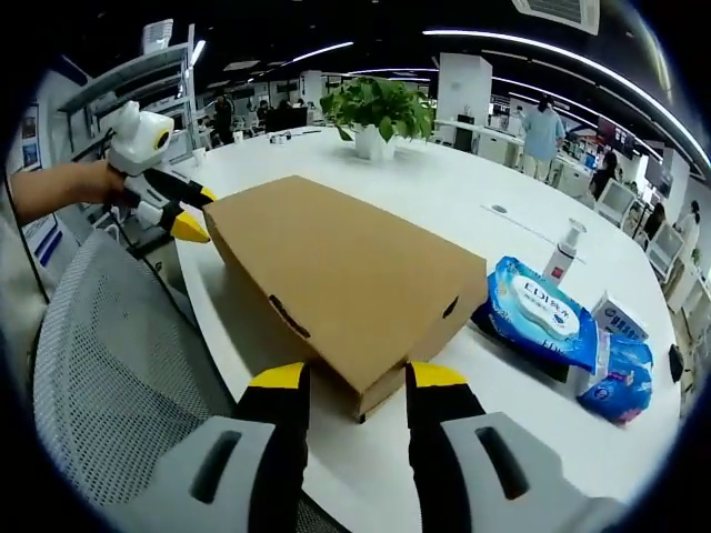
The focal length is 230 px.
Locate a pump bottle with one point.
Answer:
(561,250)

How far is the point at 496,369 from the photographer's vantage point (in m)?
0.19

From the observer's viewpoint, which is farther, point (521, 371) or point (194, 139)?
point (194, 139)

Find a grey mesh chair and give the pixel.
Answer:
(111, 378)

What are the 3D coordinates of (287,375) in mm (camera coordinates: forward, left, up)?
(94, 32, -52)

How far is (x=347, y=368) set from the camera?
3.84 inches

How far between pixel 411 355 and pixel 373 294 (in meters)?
0.04

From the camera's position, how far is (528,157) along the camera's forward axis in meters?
1.92

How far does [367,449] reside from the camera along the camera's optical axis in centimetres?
14.2

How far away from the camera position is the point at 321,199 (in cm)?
22.6

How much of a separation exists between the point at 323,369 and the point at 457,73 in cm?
610.1

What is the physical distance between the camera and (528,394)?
0.16 m

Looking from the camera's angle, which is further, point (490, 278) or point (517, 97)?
point (517, 97)

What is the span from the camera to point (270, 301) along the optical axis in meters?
0.13

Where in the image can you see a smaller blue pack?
(622, 378)

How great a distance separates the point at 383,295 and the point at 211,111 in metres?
6.95

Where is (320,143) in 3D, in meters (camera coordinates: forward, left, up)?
(0.978, 0.169, 0.548)

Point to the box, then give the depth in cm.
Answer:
(333, 278), 14.2 cm

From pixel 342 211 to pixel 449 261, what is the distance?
103 millimetres

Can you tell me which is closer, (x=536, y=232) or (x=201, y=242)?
(x=201, y=242)

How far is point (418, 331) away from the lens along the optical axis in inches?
4.49
